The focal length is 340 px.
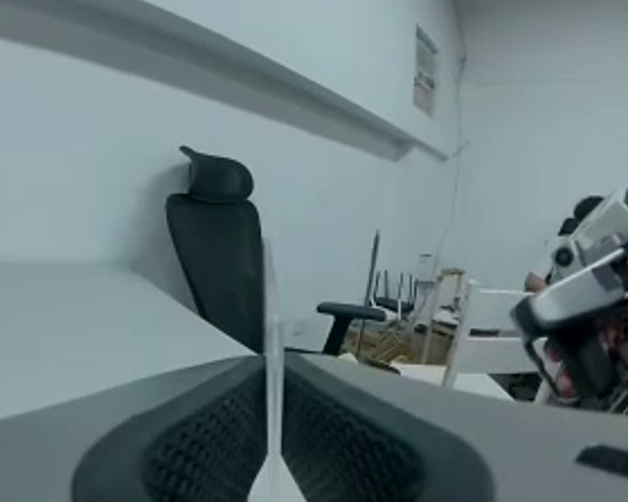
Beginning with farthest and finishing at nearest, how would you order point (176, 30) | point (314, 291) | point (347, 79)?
point (314, 291) → point (347, 79) → point (176, 30)

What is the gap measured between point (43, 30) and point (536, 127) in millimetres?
2702

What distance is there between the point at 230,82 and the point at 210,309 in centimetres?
75.4

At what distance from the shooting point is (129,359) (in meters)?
0.430

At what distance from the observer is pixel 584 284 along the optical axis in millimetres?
200

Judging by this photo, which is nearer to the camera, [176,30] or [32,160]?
[32,160]

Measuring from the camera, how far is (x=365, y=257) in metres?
1.929

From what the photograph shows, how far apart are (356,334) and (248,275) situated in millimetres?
875

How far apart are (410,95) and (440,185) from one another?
0.855m

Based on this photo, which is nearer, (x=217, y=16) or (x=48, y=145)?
(x=48, y=145)

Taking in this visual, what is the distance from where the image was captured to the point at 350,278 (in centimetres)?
183.8

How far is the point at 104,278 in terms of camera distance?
0.726m

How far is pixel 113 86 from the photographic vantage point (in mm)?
753

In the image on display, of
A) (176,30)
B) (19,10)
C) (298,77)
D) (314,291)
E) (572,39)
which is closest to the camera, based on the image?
(19,10)

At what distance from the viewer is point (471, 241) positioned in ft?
7.811

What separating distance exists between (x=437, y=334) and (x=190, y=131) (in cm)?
193.5

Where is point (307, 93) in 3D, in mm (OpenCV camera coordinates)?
(-18, -639, 1284)

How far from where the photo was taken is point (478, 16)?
223.4 cm

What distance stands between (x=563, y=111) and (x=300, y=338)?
7.344 ft

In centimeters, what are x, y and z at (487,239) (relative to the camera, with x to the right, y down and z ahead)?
(122.5, -5.7, 231.0)

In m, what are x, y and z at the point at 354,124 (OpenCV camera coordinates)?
(0.213, -0.629, 1.630)

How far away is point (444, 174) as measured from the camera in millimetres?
2438

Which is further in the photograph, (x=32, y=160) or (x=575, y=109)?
(x=575, y=109)
